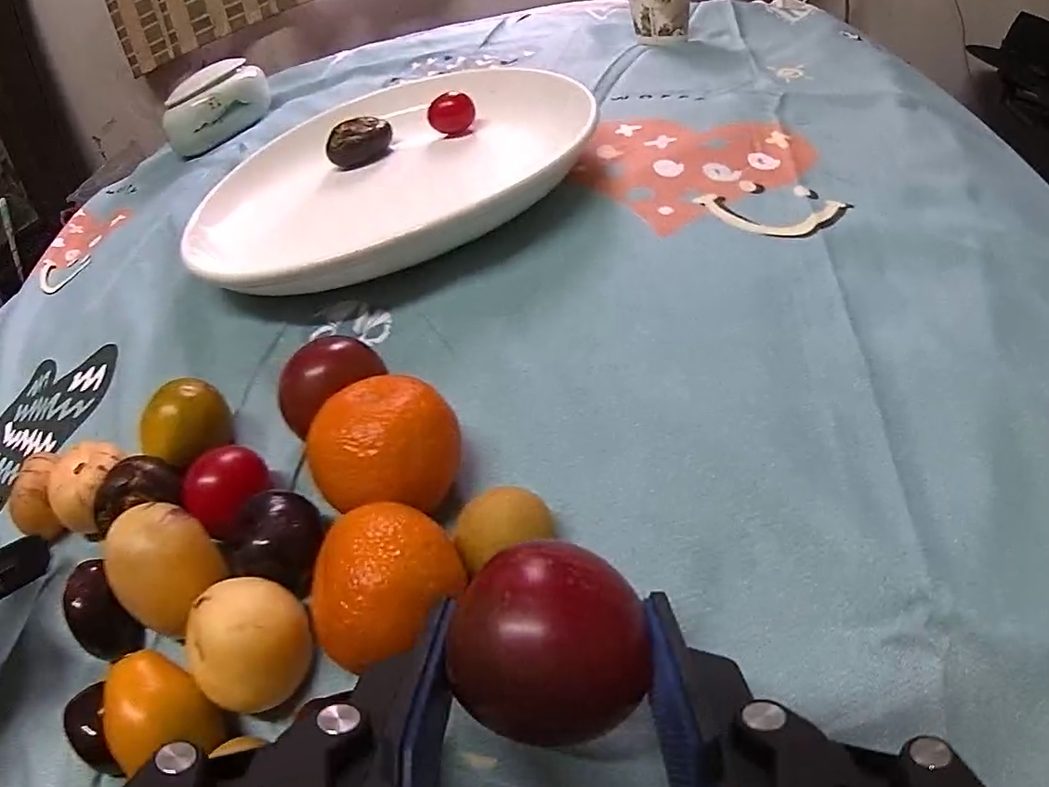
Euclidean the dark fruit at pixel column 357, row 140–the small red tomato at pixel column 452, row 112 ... 6.5 centimetres.
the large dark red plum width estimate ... 3.6 centimetres.
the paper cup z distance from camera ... 40.6 centimetres.
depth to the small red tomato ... 31.4 centimetres.
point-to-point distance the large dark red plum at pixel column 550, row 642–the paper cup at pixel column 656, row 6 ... 57.2 centimetres.
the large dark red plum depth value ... 9.0 centimetres.
